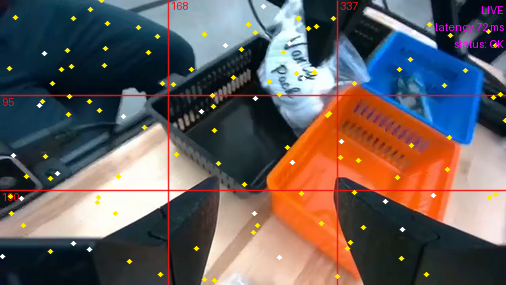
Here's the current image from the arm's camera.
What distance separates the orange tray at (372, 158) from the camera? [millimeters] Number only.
266
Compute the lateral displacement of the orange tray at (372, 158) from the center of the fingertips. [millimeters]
113 right
